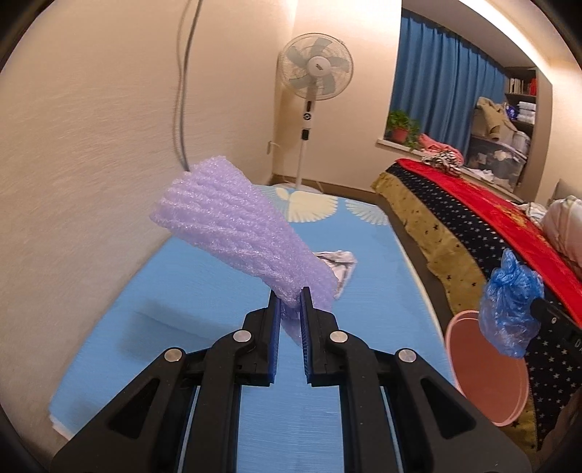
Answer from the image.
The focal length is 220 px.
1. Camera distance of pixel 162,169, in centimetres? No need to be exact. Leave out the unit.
32
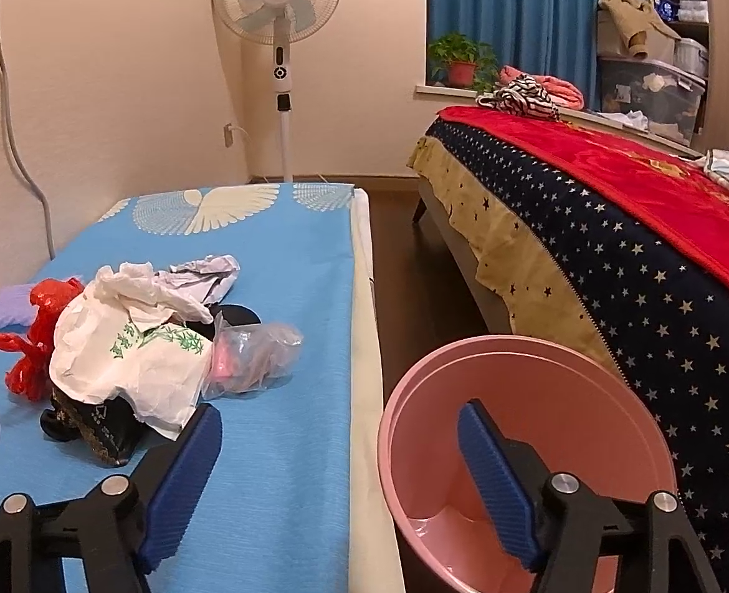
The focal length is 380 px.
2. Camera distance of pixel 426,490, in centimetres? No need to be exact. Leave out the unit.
40
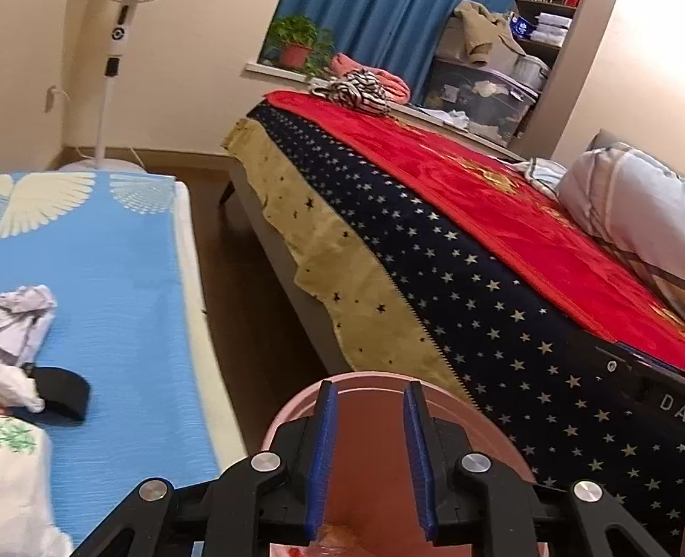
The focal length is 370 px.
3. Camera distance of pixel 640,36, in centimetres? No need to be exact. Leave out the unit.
160
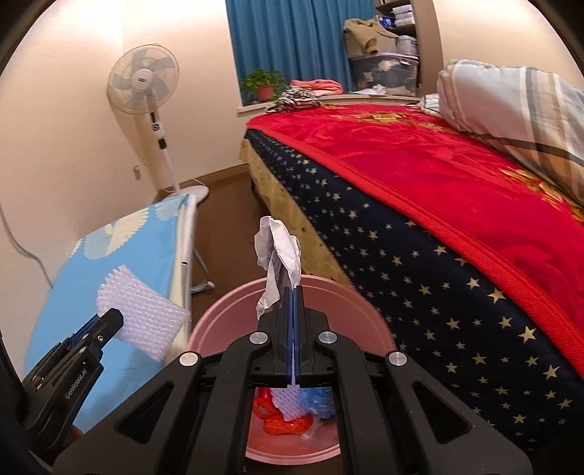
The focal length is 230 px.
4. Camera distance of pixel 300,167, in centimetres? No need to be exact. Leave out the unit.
38
